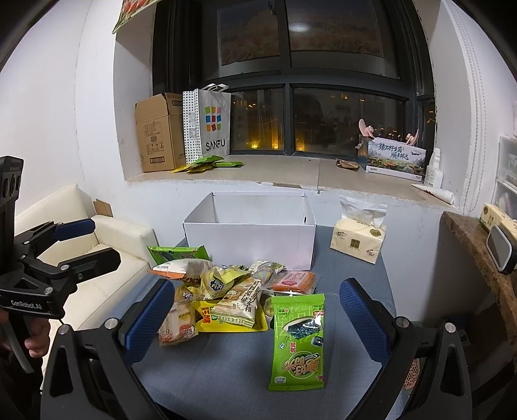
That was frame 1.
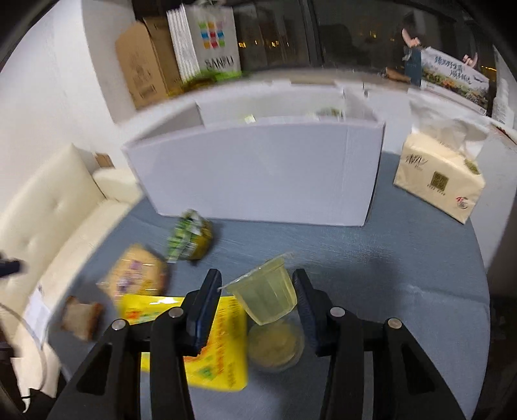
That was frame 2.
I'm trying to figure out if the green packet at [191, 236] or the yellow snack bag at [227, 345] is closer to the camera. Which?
The nearer one is the yellow snack bag.
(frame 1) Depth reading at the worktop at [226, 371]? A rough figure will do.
Estimated at 9 inches.
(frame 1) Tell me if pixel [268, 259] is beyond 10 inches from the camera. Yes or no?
yes
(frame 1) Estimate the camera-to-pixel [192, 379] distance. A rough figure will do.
Around 9 inches.
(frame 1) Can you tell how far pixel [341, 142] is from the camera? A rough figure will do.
Approximately 37 inches.
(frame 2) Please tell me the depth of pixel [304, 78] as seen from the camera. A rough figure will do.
Looks like 13 inches.
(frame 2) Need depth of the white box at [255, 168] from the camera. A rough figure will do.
The depth is 7 inches.
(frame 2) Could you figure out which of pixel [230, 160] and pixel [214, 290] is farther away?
I'd go with pixel [230, 160].
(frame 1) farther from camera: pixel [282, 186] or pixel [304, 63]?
I'd go with pixel [304, 63].
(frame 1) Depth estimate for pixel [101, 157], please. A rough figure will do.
Roughly 33 inches from the viewpoint.
